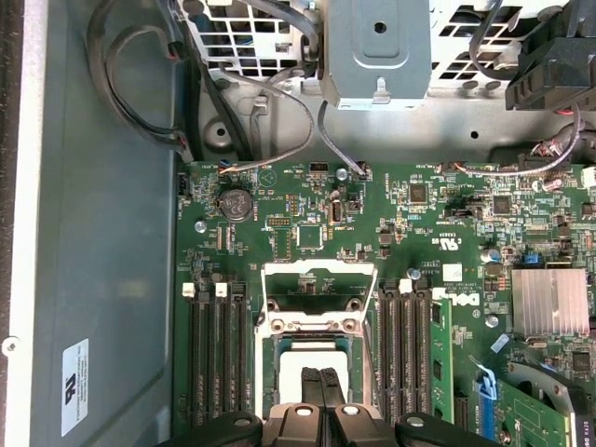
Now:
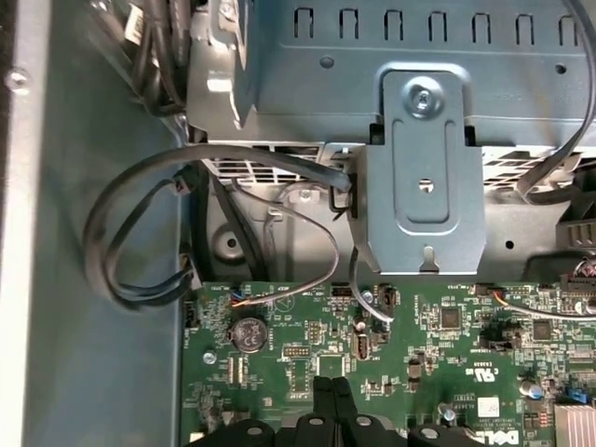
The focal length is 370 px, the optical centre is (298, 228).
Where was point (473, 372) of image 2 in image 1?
[438, 241]
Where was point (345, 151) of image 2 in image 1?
[311, 7]
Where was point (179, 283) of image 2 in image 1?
[172, 137]
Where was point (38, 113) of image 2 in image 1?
out of view
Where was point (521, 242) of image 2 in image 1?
[485, 132]
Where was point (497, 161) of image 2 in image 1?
[450, 27]
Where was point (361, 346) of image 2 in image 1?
[336, 212]
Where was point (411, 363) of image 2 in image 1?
[382, 232]
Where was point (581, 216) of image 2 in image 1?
[524, 72]
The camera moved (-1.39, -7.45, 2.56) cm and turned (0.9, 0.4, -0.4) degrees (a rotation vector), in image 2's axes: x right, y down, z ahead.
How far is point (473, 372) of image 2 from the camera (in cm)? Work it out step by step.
Same point in image 1: (438, 241)
Lens distortion: small
Corrected for the turn = (438, 241) rotated by (-0.9, -0.4, 0.4) degrees = (435, 248)
Shift in y = 248 - 372 = -124 px
Pixels from centre = 248 - 228 = 20 px
Depth = (focal length * move down - pixels from centre * move ahead) / shift = (370 * (-7.45) - 20 * 2.56) / (-124) = (-2756.5 - 51.2) / (-124) = -2807.7 / (-124) = 22.6 cm
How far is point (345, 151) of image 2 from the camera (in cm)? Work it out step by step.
Same point in image 1: (311, 7)
Lens distortion: small
Corrected for the turn = (311, 7) rotated by (-0.9, -0.4, 0.4) degrees = (310, 15)
Shift in y = 15 - 151 = -136 px
Pixels from centre = 15 - 228 = -213 px
Depth = (focal length * move down - pixels from centre * move ahead) / shift = (370 * (-7.45) - (-213) * 2.56) / (-136) = (-2756.5 - (-545.28)) / (-136) = -2211.22 / (-136) = 16.3 cm
